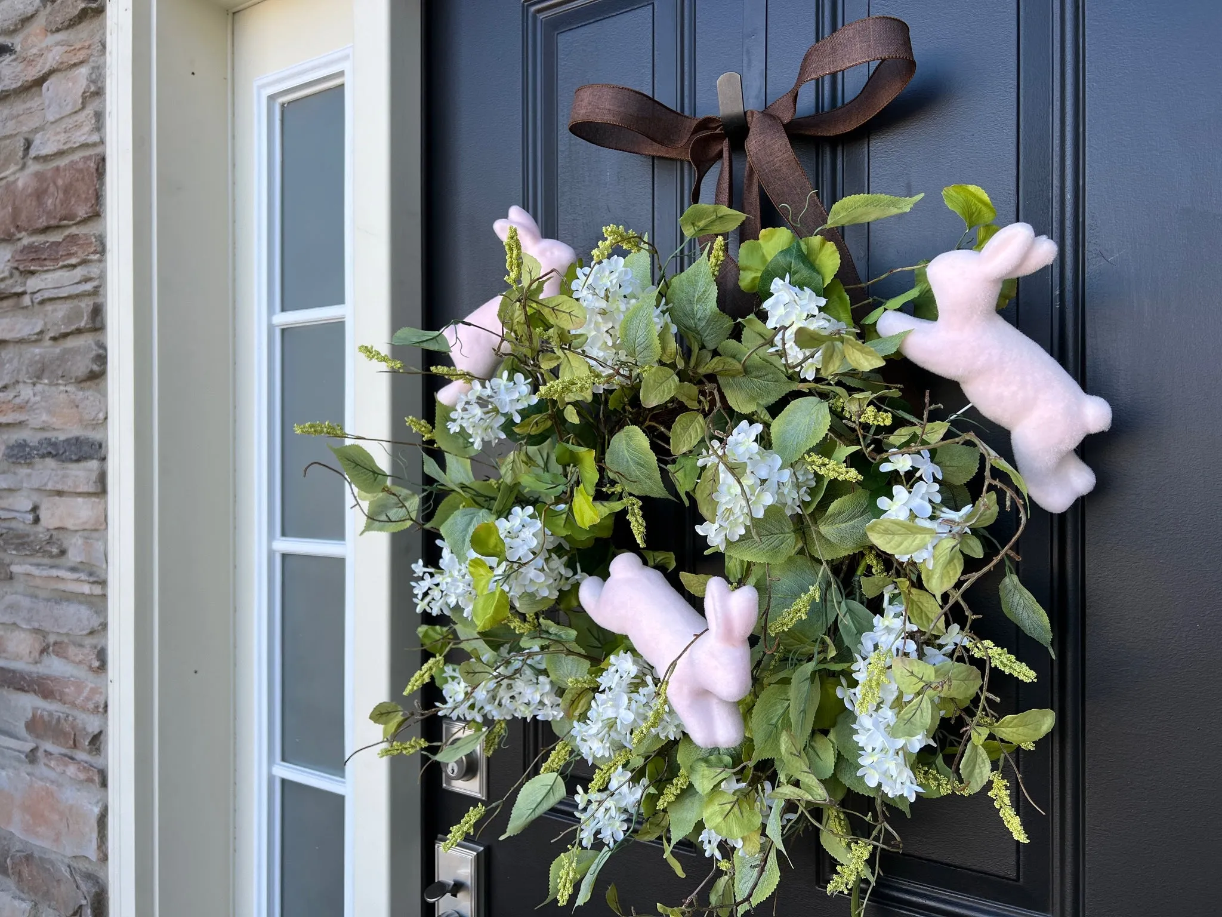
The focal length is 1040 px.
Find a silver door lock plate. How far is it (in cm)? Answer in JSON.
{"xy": [466, 765], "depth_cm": 107.2}
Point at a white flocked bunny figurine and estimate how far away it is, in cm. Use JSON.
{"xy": [1007, 362], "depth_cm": 68.1}
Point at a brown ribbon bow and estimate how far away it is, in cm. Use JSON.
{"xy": [764, 134], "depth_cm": 81.5}
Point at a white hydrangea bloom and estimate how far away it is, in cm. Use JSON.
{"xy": [887, 705], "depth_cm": 66.9}
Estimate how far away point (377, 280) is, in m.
1.040
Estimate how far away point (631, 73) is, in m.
0.966
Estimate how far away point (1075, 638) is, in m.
0.793
